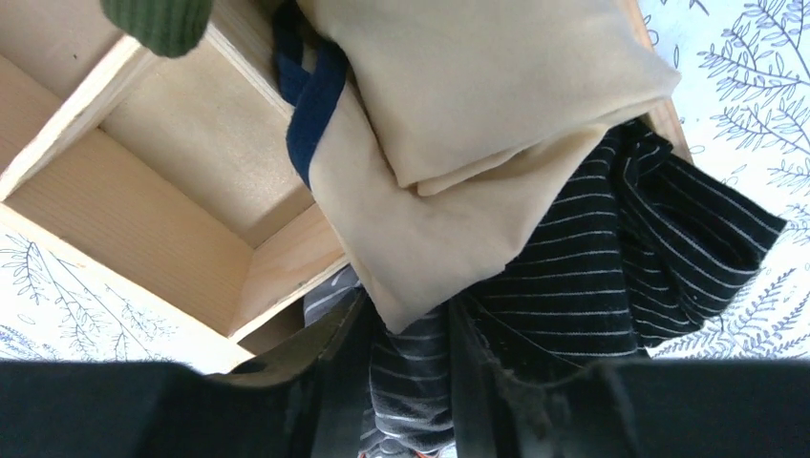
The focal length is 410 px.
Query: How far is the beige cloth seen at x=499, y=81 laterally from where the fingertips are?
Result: 1.8 cm right or so.
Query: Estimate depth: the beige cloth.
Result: 7.8 cm or so.
